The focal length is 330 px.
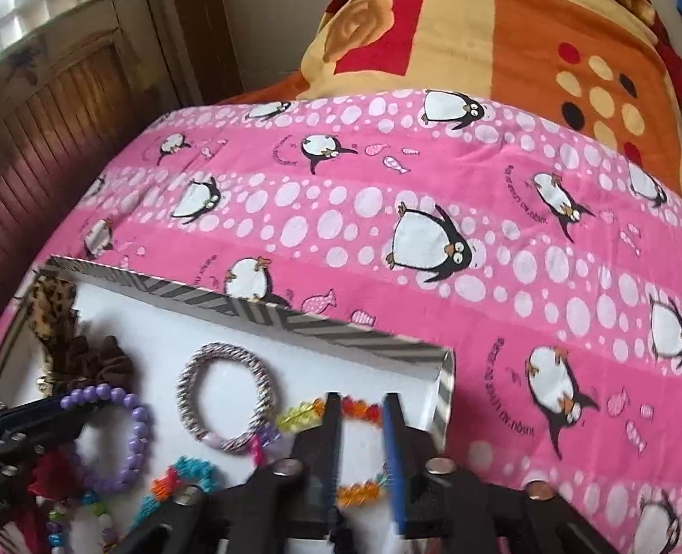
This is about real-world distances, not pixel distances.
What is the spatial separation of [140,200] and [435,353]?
29.4 cm

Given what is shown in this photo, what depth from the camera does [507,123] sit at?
223mm

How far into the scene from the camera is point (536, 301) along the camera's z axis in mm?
170

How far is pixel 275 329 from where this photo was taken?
16.0 centimetres

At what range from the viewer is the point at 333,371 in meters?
0.158

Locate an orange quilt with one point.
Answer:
(485, 36)

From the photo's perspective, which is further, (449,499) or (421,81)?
(421,81)

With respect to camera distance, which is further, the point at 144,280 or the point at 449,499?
the point at 144,280

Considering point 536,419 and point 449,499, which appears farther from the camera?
point 536,419

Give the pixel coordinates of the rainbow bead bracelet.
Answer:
(361, 411)

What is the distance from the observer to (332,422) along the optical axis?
9.3 centimetres

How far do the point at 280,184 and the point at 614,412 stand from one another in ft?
0.903

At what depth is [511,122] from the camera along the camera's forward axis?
22.3 cm

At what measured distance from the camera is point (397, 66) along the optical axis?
0.277 m

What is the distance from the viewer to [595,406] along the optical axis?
0.427ft

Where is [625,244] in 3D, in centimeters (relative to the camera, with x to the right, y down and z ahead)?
(20.8, -3.3, 17.3)

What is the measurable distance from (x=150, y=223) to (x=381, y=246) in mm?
203

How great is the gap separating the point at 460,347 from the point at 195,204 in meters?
0.230

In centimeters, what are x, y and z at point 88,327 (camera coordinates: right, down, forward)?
(-19.4, 3.1, 19.3)
